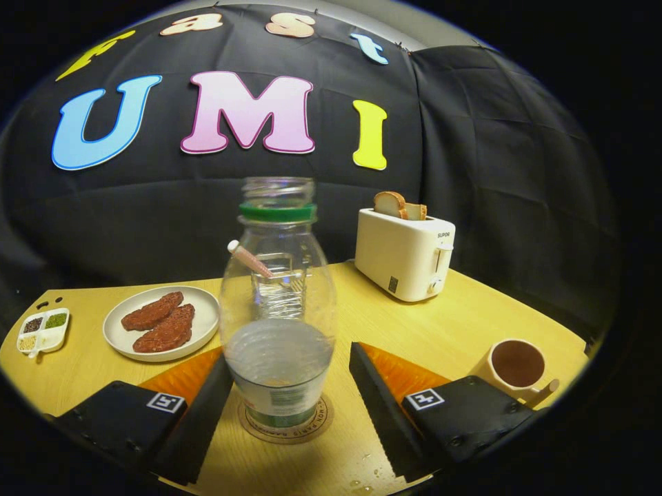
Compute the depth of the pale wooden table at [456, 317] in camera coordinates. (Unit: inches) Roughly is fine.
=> 13 inches
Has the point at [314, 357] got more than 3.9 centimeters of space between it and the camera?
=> yes
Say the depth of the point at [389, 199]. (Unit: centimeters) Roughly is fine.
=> 41 centimeters
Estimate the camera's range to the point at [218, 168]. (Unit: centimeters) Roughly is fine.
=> 43 centimeters
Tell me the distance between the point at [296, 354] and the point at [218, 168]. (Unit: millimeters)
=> 491 millimeters
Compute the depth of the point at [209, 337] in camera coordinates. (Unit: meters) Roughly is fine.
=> 0.25 meters
